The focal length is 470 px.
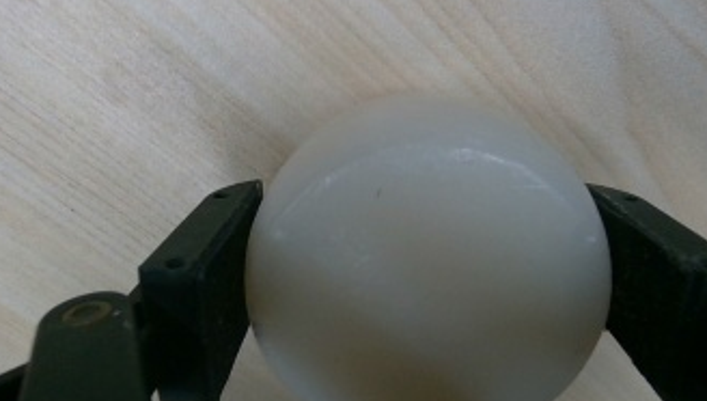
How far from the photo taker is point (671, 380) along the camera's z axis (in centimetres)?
7.1

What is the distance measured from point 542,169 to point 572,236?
1.2cm

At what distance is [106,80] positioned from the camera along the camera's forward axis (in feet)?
0.337

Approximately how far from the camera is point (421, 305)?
0.258ft

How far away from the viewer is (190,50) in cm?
10.0

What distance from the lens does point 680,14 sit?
94 mm

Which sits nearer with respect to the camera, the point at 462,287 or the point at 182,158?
the point at 462,287

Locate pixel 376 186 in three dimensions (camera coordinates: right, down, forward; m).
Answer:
(0.004, -0.002, 0.073)

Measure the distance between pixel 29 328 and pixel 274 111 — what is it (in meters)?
0.089

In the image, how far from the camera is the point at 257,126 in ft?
0.346

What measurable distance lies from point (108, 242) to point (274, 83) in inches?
2.27

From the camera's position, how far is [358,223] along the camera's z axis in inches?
2.96

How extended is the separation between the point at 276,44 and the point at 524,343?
0.076 meters

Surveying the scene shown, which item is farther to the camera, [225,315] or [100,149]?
[100,149]

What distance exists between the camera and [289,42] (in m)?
0.099

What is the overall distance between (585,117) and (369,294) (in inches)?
2.57

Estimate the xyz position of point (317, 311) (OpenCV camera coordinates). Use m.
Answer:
(-0.006, 0.019, 0.081)

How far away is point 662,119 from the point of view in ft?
0.336

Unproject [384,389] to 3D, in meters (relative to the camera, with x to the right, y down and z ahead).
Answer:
(0.006, 0.033, 0.084)
